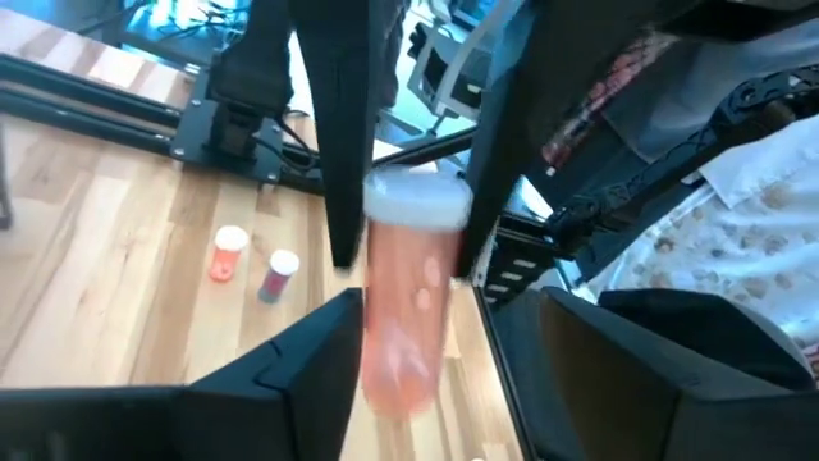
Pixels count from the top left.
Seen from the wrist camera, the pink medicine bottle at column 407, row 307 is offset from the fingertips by 1.2 cm to the left.
